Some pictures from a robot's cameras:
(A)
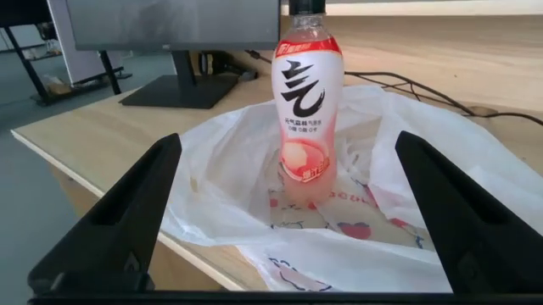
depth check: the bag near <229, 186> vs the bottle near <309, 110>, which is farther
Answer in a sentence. The farther one is the bag.
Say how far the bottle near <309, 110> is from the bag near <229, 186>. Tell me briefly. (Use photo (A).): Somewhere around 130mm.
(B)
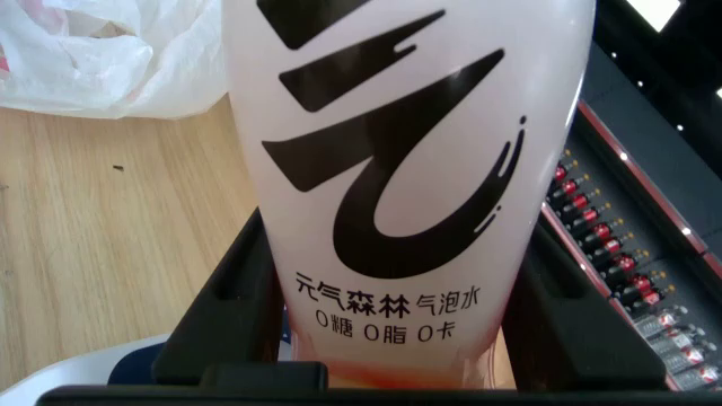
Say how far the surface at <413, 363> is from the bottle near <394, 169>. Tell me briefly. Close to 48mm.
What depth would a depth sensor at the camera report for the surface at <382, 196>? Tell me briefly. Around 63mm.
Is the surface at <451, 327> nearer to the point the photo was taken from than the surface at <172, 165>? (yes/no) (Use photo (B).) yes
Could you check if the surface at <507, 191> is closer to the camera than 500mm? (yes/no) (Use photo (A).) yes
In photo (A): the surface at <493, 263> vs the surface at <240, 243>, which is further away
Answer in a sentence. I think the surface at <240, 243>.
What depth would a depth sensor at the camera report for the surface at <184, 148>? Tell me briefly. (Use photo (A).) Roughly 276mm.
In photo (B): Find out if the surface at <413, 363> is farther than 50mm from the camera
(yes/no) yes
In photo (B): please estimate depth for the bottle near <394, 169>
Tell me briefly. Around 60mm.
